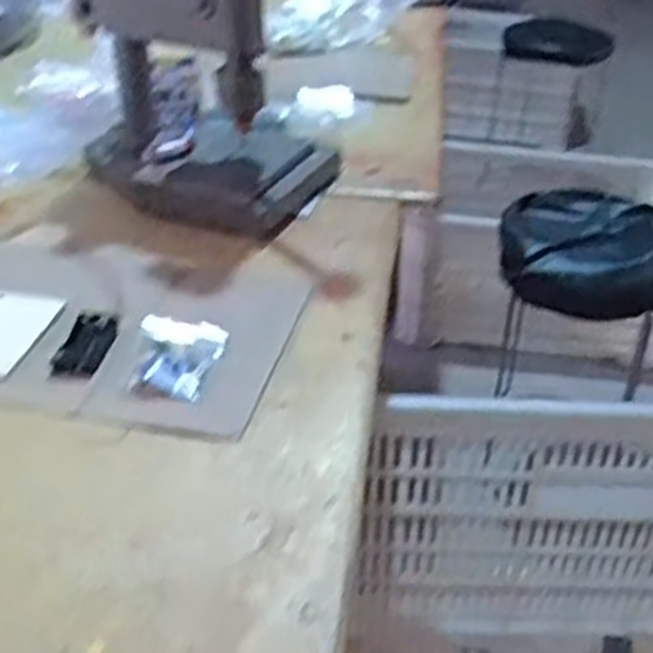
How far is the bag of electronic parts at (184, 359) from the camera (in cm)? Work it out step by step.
Edge pixels: (138, 331), (227, 347)
Actual size ≈ 6.1 cm
Size in pixels = √((227 - 138)² + (347 - 331)²) = 90 px
Focal length ≈ 890 px
Distance = focal length × actual size / size in pixels = 890 × 6.1 / 90 = 60.3 cm
